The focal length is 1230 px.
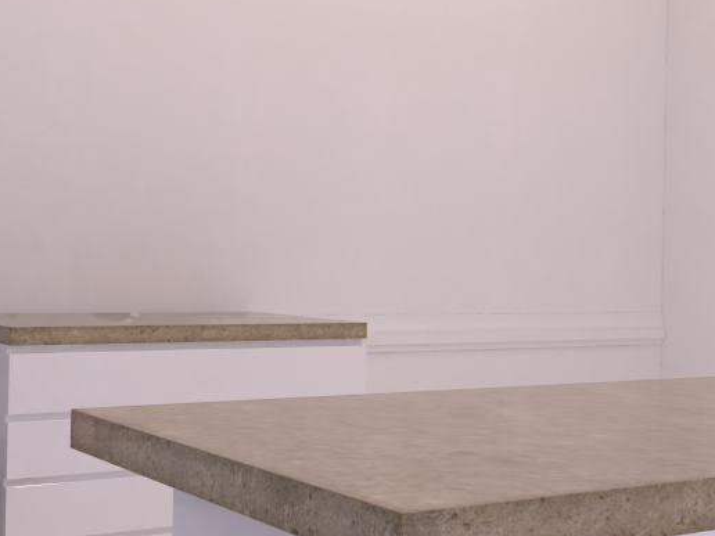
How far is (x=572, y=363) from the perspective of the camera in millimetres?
4911

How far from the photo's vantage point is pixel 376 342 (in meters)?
4.35

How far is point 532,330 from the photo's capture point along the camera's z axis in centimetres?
477

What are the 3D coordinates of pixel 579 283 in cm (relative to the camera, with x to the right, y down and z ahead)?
(89, 6, 493)

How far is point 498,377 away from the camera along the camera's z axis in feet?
15.4

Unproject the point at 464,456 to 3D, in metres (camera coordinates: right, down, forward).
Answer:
(0.10, 0.17, 1.13)

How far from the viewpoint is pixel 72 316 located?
351cm

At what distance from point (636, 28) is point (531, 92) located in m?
0.65

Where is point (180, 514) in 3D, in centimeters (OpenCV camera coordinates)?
(-21, 29, 147)

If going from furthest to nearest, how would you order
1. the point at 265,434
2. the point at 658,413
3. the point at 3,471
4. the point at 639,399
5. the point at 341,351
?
the point at 341,351 > the point at 3,471 > the point at 639,399 > the point at 658,413 > the point at 265,434

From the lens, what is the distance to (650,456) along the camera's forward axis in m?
1.16

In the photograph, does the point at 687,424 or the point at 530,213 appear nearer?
the point at 687,424

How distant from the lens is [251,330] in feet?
10.9

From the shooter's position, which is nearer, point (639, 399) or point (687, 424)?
point (687, 424)

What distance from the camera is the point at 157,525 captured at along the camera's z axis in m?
3.17

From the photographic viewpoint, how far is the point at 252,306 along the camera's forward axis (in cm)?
410

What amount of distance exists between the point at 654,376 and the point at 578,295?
1.83 feet

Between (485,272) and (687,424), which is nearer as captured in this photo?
(687,424)

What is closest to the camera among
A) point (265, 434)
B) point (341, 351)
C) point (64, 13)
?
point (265, 434)

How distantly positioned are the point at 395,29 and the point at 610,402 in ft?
9.82

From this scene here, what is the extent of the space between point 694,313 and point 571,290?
1.81 ft

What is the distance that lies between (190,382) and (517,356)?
6.12 ft

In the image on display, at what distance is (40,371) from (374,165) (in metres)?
1.73
